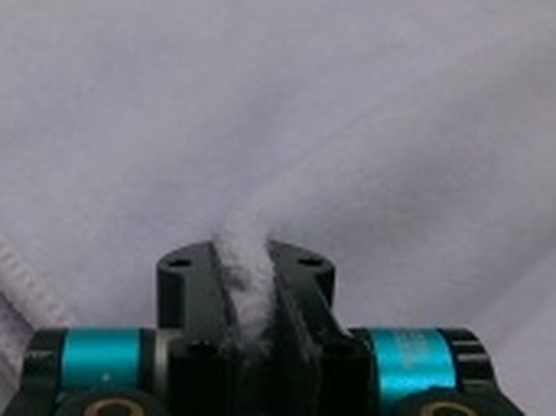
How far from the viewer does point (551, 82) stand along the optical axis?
245mm

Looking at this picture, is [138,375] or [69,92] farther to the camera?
[69,92]

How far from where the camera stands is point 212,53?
21.0 cm

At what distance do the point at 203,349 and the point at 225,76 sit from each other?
0.446ft

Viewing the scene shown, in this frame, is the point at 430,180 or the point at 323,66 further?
the point at 323,66

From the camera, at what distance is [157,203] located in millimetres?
159

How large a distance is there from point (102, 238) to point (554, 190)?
142 millimetres

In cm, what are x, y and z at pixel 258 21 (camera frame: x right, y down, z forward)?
(-0.7, -5.9, 23.2)

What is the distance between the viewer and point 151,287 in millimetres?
134

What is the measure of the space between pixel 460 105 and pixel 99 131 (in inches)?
3.99

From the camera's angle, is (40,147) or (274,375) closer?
(274,375)

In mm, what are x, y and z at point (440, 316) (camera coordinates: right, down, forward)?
(40, 28, 183)

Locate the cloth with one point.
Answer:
[391,92]

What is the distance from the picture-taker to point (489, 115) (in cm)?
21.6

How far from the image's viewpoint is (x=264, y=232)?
133 millimetres

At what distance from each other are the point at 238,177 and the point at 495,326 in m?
0.080

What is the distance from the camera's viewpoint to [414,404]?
2.93 inches

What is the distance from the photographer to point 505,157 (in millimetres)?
214
